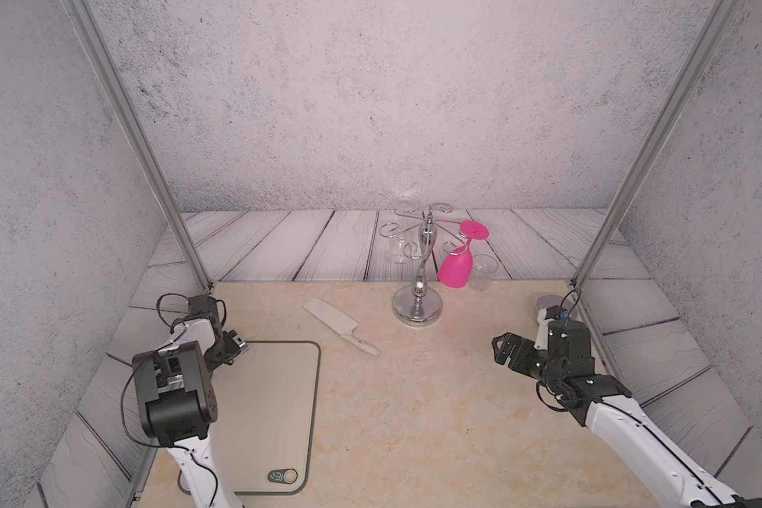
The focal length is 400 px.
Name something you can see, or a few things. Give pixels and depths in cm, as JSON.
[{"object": "silver glass holder stand", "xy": [418, 305], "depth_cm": 116.5}, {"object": "clear plastic cup", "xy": [484, 266], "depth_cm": 122.1}, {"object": "pink plastic wine glass", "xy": [455, 270], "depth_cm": 105.1}]
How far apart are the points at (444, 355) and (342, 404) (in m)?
0.304
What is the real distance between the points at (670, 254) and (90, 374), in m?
1.261
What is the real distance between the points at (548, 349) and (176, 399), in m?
0.598
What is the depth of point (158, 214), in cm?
103.0
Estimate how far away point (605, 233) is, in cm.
110.3
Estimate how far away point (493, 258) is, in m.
1.192
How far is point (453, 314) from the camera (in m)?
1.157
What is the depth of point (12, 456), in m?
0.600
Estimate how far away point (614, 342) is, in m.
1.112
